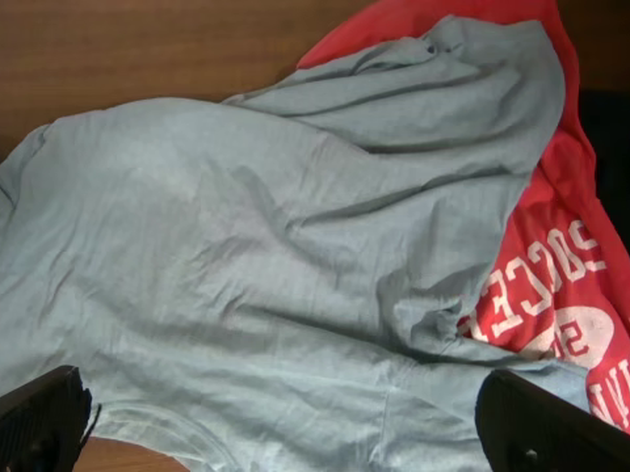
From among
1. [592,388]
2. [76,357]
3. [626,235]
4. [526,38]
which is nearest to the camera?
[76,357]

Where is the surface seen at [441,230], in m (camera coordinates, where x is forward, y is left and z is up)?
(0.388, -0.111, 0.005)

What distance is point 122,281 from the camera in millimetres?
374

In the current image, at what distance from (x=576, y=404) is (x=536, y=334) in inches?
2.37

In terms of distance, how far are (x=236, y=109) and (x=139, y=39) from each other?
0.505ft

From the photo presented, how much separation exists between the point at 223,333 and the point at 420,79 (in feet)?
1.022

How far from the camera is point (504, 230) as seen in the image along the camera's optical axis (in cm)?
38.3

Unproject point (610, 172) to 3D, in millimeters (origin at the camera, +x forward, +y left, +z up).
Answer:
(452, -298, 64)

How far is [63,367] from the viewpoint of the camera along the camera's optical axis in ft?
0.275

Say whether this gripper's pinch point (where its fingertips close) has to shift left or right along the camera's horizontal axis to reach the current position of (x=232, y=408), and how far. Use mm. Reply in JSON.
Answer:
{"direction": "left", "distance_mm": 63}

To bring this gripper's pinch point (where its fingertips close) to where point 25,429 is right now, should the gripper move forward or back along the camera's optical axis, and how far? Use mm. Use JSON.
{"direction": "back", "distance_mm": 25}

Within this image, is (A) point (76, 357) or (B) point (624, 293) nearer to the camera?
(A) point (76, 357)

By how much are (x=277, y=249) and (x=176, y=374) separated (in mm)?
143

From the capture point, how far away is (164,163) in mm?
405

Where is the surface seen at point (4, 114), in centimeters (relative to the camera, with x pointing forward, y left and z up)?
(40.0, 31.1, 12.2)

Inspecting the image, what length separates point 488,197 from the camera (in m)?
0.385

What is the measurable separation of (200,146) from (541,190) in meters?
0.337

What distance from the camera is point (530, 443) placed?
8.0 centimetres

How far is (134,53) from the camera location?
43.9 cm

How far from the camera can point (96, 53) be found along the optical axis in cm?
43.2

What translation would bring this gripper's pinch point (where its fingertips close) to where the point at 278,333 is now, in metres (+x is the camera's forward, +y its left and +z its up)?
(0.287, 0.025, -0.053)

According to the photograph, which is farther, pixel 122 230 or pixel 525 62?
pixel 525 62

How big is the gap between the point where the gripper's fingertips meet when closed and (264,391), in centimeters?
29.4

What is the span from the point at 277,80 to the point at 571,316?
0.363m

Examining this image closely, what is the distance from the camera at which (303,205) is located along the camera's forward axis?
417 mm

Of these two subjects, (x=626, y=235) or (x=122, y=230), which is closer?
(x=122, y=230)

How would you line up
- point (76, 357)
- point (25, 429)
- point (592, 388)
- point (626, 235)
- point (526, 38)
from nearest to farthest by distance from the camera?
1. point (25, 429)
2. point (76, 357)
3. point (592, 388)
4. point (626, 235)
5. point (526, 38)
